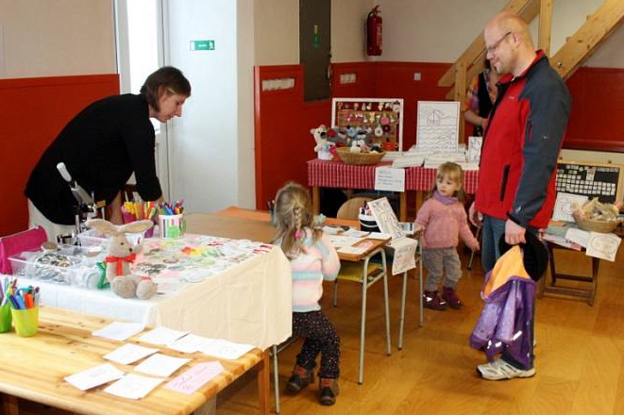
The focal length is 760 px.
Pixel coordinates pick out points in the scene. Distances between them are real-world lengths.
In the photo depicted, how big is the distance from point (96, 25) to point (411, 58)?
4.37m

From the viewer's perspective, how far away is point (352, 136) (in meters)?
5.88

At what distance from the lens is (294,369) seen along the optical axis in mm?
3712

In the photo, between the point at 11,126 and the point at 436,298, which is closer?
the point at 11,126

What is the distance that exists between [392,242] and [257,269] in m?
1.15

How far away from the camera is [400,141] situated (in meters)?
5.95

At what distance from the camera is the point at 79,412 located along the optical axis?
185 cm

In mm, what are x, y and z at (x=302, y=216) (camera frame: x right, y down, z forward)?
(-41, 39, 3288)

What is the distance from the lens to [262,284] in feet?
10.3

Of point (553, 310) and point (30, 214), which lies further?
point (553, 310)

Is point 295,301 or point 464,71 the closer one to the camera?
point 295,301

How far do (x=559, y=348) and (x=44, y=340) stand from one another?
118 inches

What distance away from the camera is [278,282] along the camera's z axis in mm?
3218

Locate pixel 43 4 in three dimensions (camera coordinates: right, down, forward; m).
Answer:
(-1.50, -1.14, 4.29)

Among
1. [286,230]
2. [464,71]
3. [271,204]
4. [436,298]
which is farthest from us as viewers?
[464,71]

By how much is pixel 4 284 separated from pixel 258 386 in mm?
1391

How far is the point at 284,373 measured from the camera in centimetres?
387

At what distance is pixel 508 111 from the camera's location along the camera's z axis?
11.5 feet

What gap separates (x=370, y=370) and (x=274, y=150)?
9.49 feet

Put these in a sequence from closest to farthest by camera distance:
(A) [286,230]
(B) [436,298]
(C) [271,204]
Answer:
1. (A) [286,230]
2. (C) [271,204]
3. (B) [436,298]

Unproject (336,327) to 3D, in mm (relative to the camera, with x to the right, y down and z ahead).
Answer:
(147, 720, 4518)

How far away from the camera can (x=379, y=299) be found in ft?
16.6

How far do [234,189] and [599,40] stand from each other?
3.18 meters
